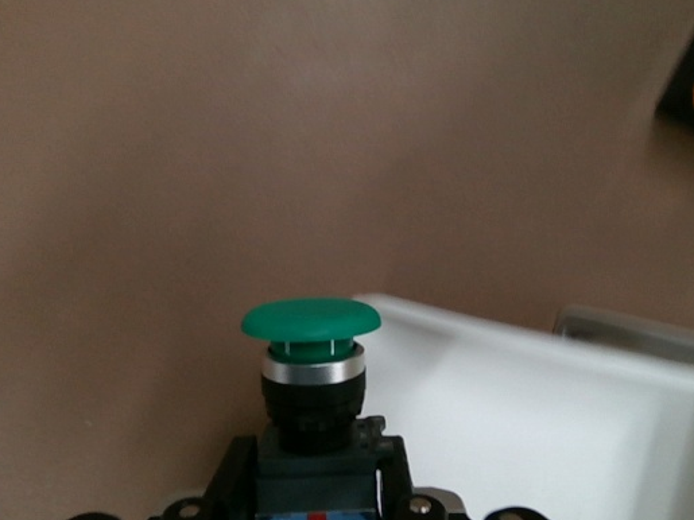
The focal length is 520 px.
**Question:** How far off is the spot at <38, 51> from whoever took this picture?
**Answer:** 28.5 cm.

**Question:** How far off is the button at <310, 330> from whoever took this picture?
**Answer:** 13.6 cm.

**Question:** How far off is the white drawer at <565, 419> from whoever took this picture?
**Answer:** 31.5 cm.

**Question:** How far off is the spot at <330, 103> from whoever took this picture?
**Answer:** 30.3 cm.

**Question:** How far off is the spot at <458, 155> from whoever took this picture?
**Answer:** 31.2 cm.

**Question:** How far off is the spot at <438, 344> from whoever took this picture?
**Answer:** 31.3 cm.

